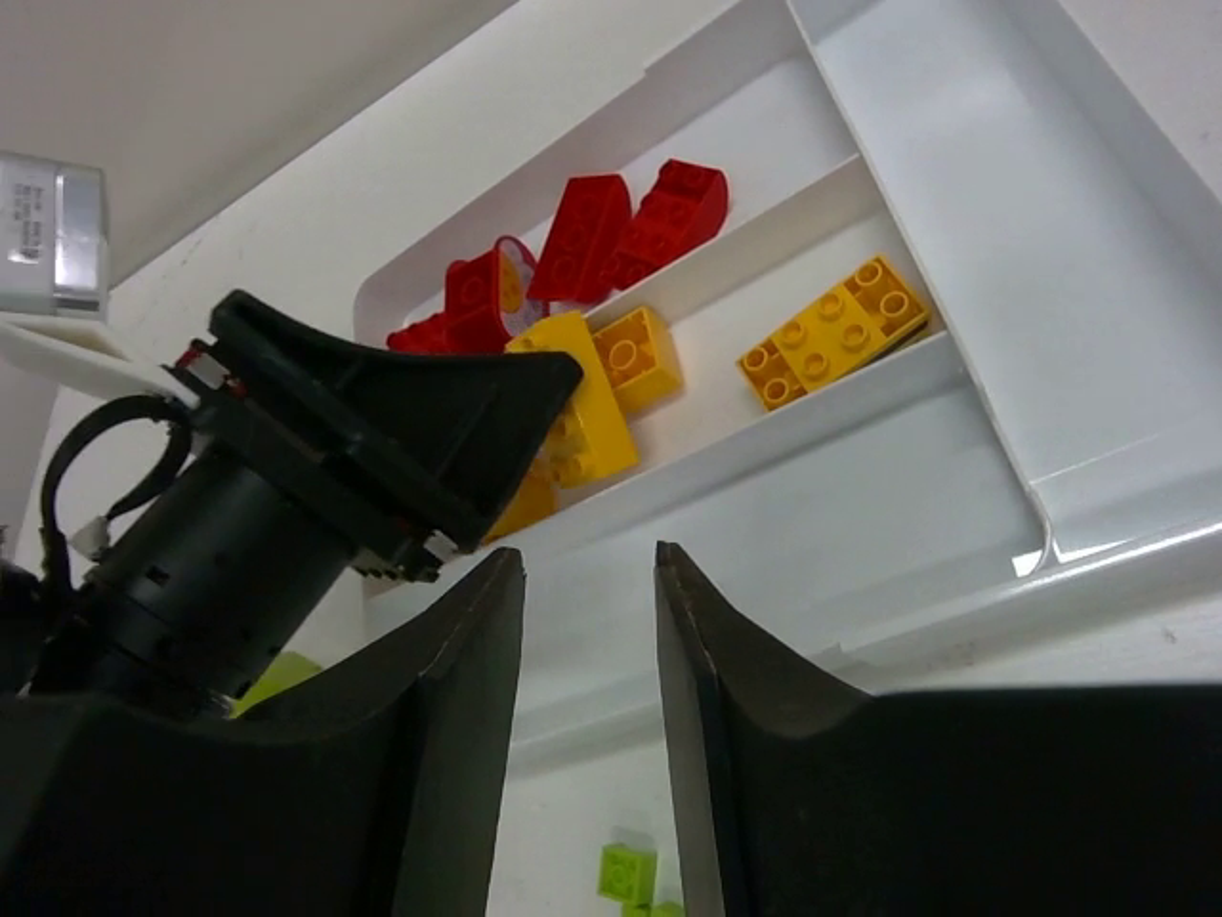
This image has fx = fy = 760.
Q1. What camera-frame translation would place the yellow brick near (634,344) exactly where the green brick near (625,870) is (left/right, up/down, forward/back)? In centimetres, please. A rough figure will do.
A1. left: 0 cm, down: 19 cm and back: 5 cm

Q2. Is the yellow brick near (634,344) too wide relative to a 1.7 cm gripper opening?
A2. yes

